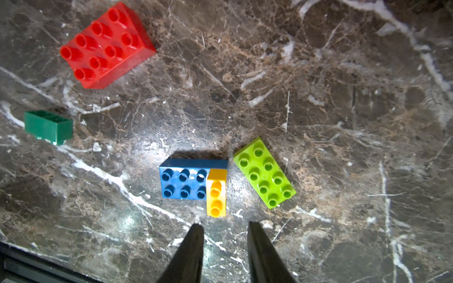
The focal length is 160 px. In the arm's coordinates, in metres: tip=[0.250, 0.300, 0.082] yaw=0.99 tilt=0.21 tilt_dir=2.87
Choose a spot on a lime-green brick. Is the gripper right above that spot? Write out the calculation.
Lime-green brick: at (253, 159)
Going straight down, the gripper lands at: (231, 173)
Gap right in the image ≈ 0.022 m
Gap up in the image ≈ 0.019 m
Image right, in the arm's axes = (cos(yaw), sin(yaw)) = (cos(0.99), sin(0.99)) = (0.549, 0.836)
Image up, in the arm's axes = (-sin(yaw), cos(yaw)) = (-0.836, 0.549)
Move = gap right · image right + gap up · image up = 0.022 · (0.549, 0.836) + 0.019 · (-0.836, 0.549) = (-0.004, 0.029) m
Target = tip + move = (0.250, 0.300) + (-0.004, 0.029) = (0.246, 0.329) m
Distance to move = √((-0.004)² + 0.029²) = 0.029 m
Lined up (within 0.02 m)? 0.029 ≥ 0.02, so no
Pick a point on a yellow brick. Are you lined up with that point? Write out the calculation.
Yellow brick: at (216, 181)
Going straight down, the gripper lands at: (231, 173)
Gap right in the image ≈ -0.010 m
Gap up in the image ≈ 0.012 m, ignoring height (the point only appears below the landing spot because of the viewpoint)
Image right, in the arm's axes = (cos(yaw), sin(yaw)) = (cos(0.99), sin(0.99)) = (0.549, 0.836)
Image up, in the arm's axes = (-sin(yaw), cos(yaw)) = (-0.836, 0.549)
Move = gap right · image right + gap up · image up = -0.010 · (0.549, 0.836) + 0.012 · (-0.836, 0.549) = (-0.016, -0.002) m
Target = tip + move = (0.250, 0.300) + (-0.016, -0.002) = (0.234, 0.298) m
Distance to move = √((-0.016)² + (-0.002)²) = 0.016 m
Lined up (within 0.02 m)? 0.016 < 0.02, so yes
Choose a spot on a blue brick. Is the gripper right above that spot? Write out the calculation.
Blue brick: at (183, 173)
Going straight down, the gripper lands at: (231, 173)
Gap right in the image ≈ -0.042 m
Gap up in the image ≈ 0.011 m
Image right, in the arm's axes = (cos(yaw), sin(yaw)) = (cos(0.99), sin(0.99)) = (0.549, 0.836)
Image up, in the arm's axes = (-sin(yaw), cos(yaw)) = (-0.836, 0.549)
Move = gap right · image right + gap up · image up = -0.042 · (0.549, 0.836) + 0.011 · (-0.836, 0.549) = (-0.032, -0.029) m
Target = tip + move = (0.250, 0.300) + (-0.032, -0.029) = (0.218, 0.271) m
Distance to move = √((-0.032)² + (-0.029)²) = 0.043 m
Lined up (within 0.02 m)? 0.043 ≥ 0.02, so no
